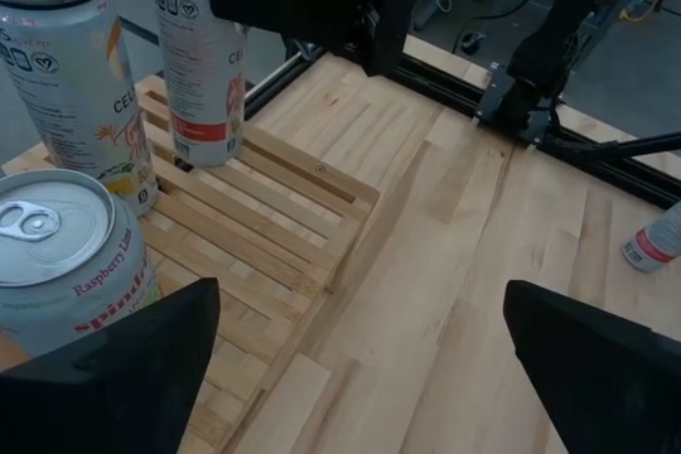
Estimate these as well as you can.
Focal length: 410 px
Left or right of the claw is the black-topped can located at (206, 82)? left
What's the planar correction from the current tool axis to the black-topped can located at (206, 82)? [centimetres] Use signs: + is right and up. [-9.6, 5.6]
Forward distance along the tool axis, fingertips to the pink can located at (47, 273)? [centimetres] 3.3
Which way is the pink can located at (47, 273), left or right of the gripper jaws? left
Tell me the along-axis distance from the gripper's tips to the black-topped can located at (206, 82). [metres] 0.195
